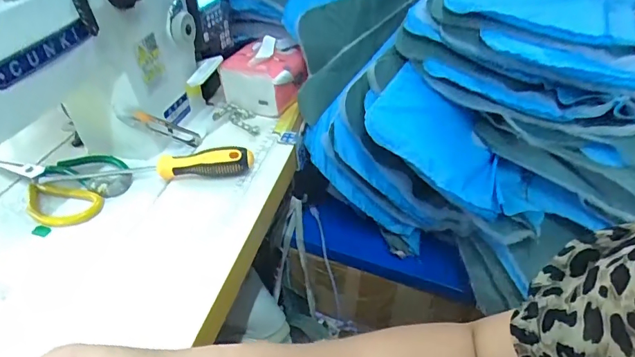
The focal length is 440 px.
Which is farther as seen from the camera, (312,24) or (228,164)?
(312,24)

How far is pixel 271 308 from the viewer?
2.111 feet

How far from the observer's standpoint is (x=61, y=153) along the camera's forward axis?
635mm

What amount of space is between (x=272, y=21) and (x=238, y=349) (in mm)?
617

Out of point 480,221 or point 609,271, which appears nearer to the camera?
point 609,271

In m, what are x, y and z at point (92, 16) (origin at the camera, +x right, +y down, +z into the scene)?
(-0.220, -0.159, 0.435)

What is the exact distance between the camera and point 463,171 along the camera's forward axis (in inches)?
20.95

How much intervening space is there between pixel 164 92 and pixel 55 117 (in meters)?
0.191

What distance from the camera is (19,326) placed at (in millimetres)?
434

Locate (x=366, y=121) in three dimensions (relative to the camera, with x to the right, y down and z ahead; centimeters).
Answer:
(5.8, -6.7, 52.0)

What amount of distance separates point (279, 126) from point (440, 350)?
0.409 metres

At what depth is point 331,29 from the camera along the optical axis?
0.728 meters

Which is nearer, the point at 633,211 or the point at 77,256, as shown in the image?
the point at 633,211

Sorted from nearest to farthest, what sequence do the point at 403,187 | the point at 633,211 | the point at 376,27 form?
the point at 633,211 → the point at 403,187 → the point at 376,27

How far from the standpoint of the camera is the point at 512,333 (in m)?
0.294

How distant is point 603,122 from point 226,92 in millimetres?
499

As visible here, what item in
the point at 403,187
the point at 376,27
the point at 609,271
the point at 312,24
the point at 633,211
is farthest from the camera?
the point at 312,24

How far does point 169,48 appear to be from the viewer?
584 millimetres

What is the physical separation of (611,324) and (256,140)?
46.1cm

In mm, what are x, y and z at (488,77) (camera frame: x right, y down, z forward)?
(223, -131, 580)

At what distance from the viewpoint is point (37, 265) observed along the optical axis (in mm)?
465

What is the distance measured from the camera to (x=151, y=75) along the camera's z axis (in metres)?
0.557

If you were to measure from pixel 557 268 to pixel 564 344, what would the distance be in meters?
0.054
